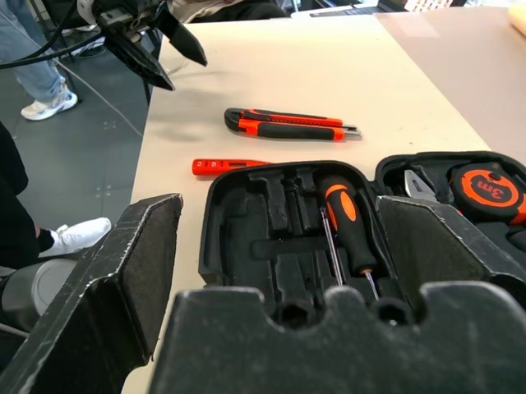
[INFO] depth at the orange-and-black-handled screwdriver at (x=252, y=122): 36.9 centimetres.
